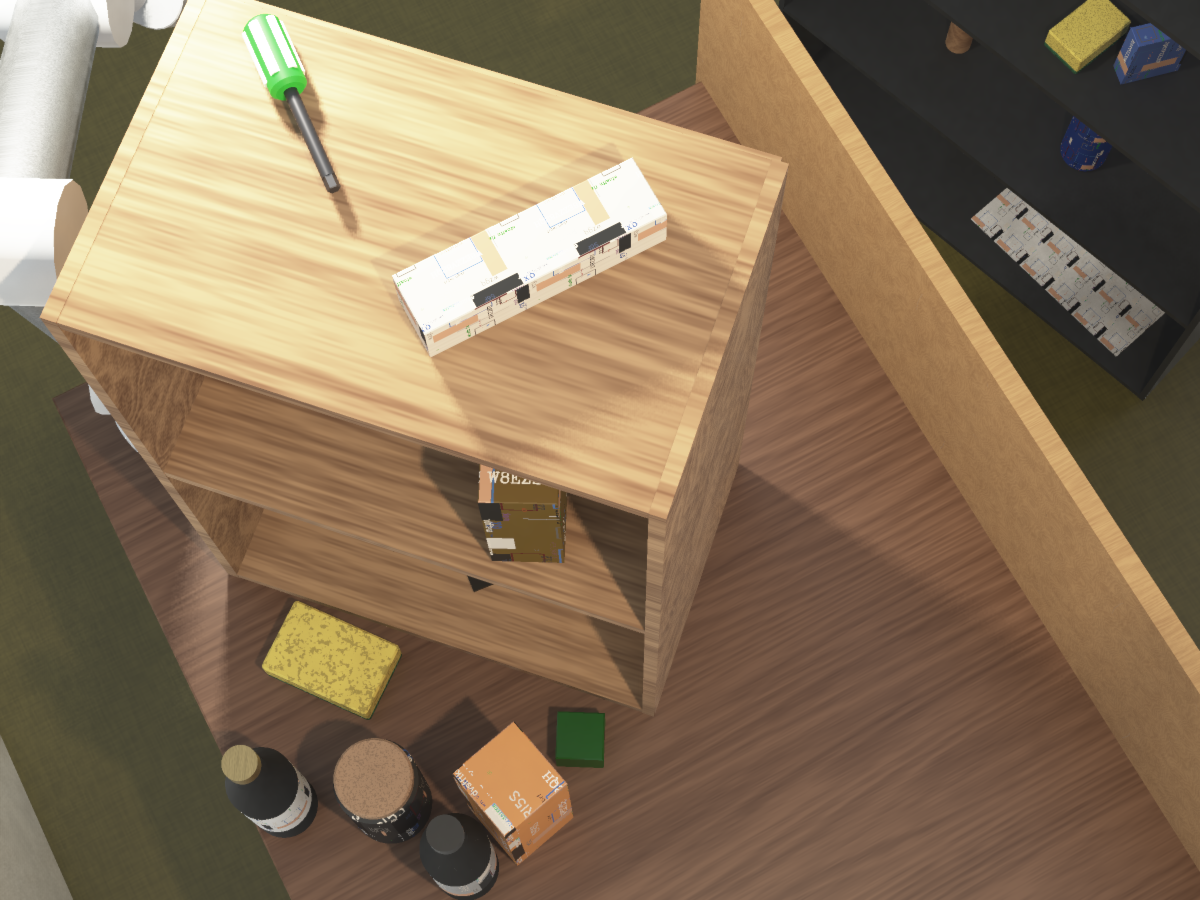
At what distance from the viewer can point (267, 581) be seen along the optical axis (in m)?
1.889

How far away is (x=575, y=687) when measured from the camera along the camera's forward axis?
1851mm

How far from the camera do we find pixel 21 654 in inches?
107.68

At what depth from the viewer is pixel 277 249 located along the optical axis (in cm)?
130.9

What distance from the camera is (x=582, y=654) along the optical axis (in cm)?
186.1

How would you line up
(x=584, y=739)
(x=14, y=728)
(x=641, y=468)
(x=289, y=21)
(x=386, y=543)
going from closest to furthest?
(x=641, y=468) → (x=289, y=21) → (x=386, y=543) → (x=584, y=739) → (x=14, y=728)

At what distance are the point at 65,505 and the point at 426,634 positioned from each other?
111.5cm

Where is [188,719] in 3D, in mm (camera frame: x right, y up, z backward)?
(-568, -372, -2702)

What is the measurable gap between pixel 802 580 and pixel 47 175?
2.693 ft

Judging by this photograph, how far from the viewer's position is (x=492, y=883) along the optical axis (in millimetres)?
1788

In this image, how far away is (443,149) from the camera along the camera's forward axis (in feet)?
4.367

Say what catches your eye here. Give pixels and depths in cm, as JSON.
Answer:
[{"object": "jar", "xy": [382, 790], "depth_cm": 168.1}]

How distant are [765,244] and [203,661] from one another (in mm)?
803

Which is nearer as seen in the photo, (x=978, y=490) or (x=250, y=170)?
(x=250, y=170)

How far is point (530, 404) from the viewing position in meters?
1.271

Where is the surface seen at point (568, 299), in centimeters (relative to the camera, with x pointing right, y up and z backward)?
(-2.1, 9.9, -129.4)

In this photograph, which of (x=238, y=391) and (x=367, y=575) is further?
(x=367, y=575)

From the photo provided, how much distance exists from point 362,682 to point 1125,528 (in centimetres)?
135.0
